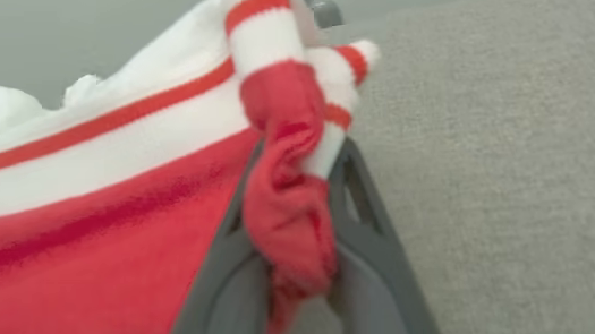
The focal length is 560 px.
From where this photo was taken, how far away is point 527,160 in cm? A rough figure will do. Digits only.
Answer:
21
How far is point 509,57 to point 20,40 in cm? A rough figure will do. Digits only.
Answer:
62
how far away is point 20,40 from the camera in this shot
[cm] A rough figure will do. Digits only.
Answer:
69
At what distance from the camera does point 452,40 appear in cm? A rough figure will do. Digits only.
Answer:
29
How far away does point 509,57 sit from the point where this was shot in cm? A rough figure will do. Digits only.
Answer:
26
